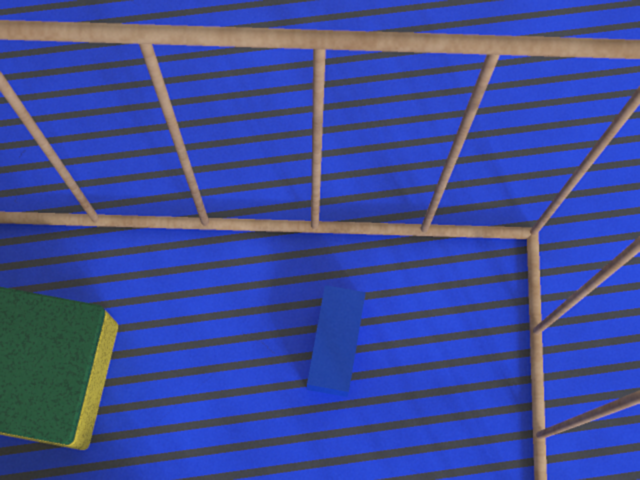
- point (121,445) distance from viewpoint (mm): 431
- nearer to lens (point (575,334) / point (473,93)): point (473,93)
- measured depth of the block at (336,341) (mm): 427
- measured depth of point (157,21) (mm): 487
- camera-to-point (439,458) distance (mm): 431
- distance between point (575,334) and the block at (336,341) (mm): 110
